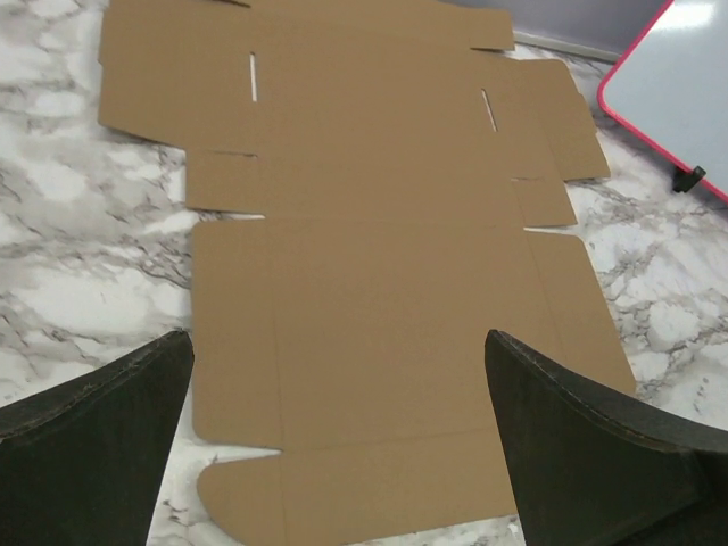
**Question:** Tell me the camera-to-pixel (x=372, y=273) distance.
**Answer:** 15.9 in

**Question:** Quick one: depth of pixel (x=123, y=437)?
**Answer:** 4.1 in

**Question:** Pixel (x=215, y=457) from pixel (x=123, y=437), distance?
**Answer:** 8.9 in

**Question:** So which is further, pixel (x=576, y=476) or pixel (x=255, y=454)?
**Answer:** pixel (x=255, y=454)

